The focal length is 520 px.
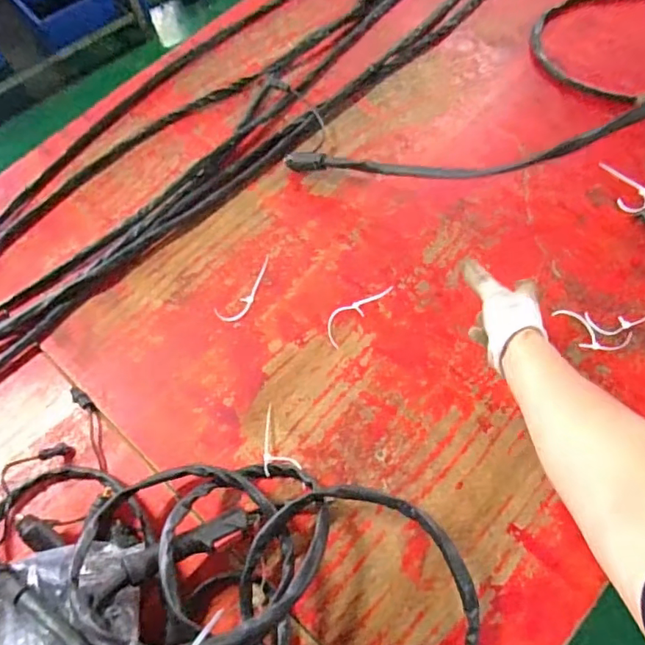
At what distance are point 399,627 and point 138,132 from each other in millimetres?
964

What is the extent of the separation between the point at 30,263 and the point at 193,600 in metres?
0.62

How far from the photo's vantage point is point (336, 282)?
2.800 ft

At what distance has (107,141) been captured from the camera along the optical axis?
40.56 inches

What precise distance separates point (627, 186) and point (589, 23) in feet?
1.39

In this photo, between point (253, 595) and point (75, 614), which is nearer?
point (75, 614)

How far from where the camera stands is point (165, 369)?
0.81 meters

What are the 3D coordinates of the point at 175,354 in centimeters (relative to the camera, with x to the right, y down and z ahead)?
(-23.1, 5.1, 82.4)

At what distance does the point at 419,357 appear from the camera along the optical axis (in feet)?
2.58

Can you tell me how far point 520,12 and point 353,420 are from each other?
41.49 inches

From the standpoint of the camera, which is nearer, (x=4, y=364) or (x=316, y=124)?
(x=4, y=364)

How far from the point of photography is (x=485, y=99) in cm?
100.7

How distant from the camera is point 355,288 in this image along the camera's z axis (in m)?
0.85

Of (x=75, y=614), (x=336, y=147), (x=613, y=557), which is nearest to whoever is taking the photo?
(x=613, y=557)

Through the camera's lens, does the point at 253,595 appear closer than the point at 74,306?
Yes

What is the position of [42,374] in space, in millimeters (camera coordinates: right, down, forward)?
(-434, 81, 815)

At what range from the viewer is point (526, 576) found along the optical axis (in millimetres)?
645

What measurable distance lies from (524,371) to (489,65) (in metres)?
0.79

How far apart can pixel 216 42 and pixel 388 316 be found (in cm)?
73.9

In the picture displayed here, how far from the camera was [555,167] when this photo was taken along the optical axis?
3.050ft

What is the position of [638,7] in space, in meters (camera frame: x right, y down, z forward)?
(0.649, -0.644, 1.068)

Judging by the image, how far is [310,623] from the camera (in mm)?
639

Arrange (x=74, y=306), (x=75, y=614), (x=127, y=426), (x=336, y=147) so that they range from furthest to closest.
(x=336, y=147) → (x=74, y=306) → (x=127, y=426) → (x=75, y=614)
